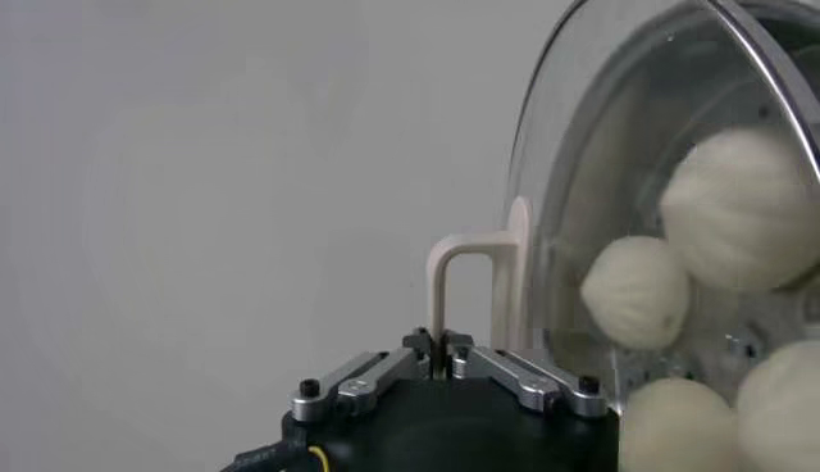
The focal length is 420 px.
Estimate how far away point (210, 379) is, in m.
0.549
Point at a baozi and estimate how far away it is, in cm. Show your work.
Position in the image: (636, 282)
Opposite edges: (606, 247), (671, 342)
Size in pixels = √((671 - 606)² + (342 - 247)²) = 115 px
True size ≈ 7.2 cm
Distance = focal length × true size / size in pixels = 420 × 7.2 / 115 = 26.3 cm
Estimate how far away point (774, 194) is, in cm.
18.8
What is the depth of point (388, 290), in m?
0.524
